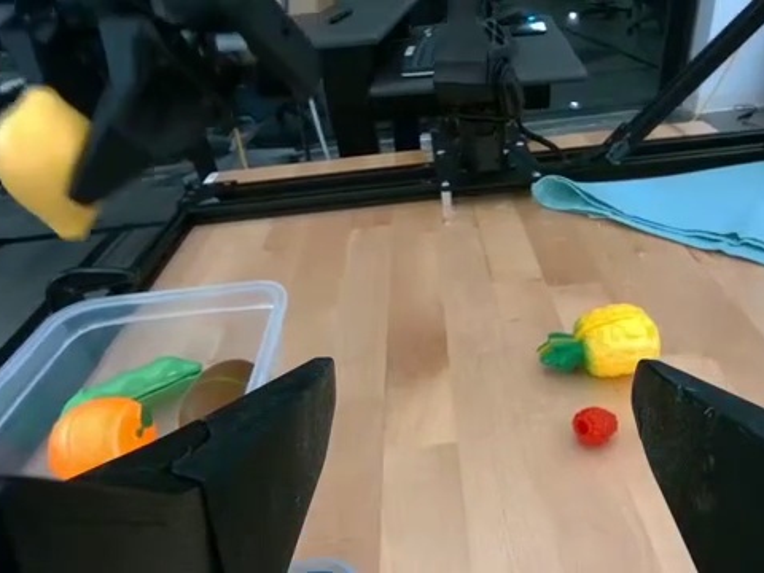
Sideways and up-down adjustment to point the claw at the small green plastic vegetable?
1: right: 0.207 m / down: 0.123 m 2: left: 0.207 m / down: 0.123 m 3: right: 0.207 m / up: 0.123 m 4: left: 0.207 m / up: 0.123 m
-> 2
Would the gripper still be short of the small green plastic vegetable after advancing 0.1 m in the direction it points?
1: Yes 2: No
-> 1
